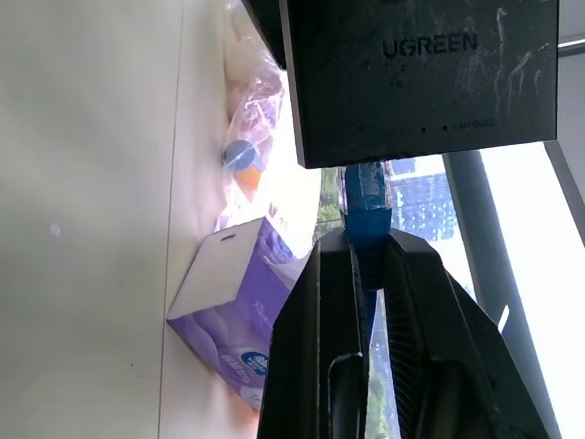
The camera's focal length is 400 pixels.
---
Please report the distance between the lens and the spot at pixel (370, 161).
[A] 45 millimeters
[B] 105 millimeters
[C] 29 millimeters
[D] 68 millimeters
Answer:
D
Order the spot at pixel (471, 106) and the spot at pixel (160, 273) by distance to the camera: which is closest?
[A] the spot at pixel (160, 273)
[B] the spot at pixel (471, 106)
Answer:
B
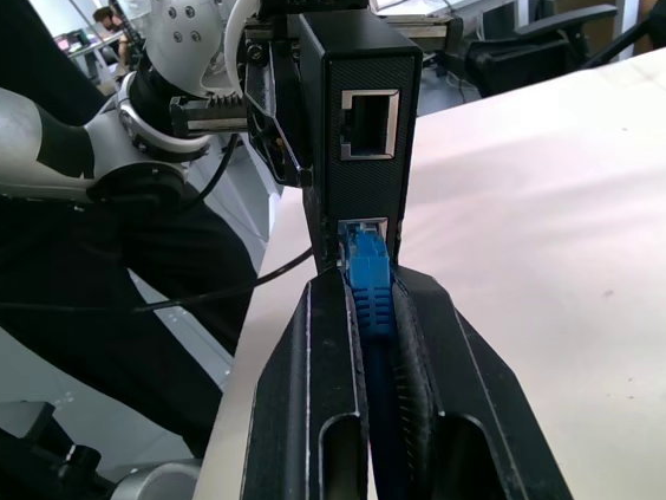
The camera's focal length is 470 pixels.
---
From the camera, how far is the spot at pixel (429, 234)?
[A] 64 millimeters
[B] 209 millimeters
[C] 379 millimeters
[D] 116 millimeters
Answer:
C
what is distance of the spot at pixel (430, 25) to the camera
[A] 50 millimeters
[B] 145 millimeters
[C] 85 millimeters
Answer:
B
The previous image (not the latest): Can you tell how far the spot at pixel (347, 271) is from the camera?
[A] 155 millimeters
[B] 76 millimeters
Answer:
B
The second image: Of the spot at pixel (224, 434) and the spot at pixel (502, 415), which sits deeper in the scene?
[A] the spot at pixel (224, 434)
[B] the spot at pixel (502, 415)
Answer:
A
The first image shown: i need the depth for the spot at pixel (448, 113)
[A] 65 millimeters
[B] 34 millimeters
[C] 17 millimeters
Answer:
A
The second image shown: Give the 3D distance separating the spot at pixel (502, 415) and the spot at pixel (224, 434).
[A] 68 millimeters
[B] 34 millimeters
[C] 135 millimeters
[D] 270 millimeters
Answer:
D
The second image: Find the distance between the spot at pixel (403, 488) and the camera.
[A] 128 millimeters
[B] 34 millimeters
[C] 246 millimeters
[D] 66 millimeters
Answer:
D
